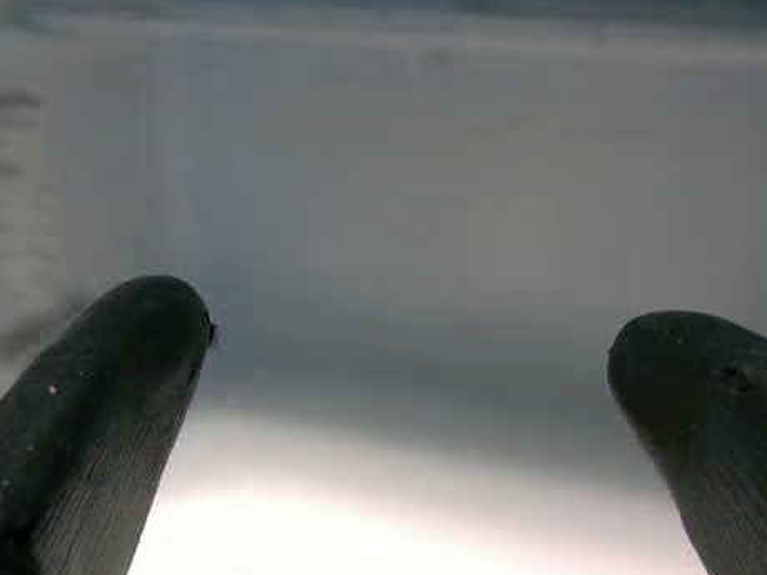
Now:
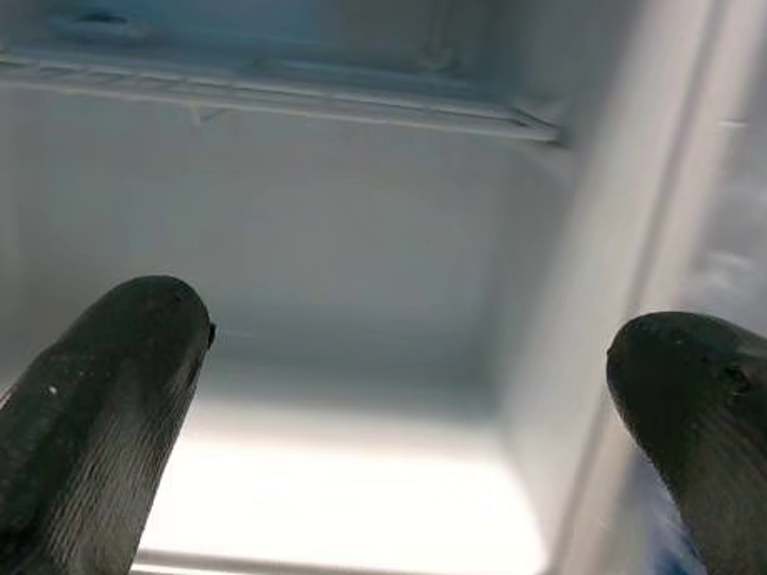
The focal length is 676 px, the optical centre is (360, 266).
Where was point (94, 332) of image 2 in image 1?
on the gripper
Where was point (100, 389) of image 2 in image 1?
on the gripper
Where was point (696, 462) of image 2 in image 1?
on the gripper
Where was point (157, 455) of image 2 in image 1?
on the gripper
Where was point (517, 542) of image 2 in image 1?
out of view
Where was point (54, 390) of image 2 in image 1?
on the gripper
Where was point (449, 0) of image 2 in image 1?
out of view
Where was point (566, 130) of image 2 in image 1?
out of view
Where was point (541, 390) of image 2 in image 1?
out of view
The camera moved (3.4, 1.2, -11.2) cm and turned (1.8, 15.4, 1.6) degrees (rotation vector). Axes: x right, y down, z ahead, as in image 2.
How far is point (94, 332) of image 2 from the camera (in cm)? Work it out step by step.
In image 1: it moves with the camera, so can't triangulate
Estimated depth ~ 7.7 cm
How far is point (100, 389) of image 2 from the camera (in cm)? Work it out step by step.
In image 1: it moves with the camera, so can't triangulate
Estimated depth ~ 6.9 cm
